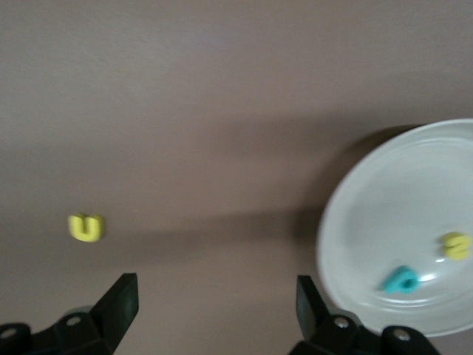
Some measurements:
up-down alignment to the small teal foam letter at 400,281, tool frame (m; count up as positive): -0.05
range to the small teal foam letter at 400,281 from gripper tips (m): 0.19
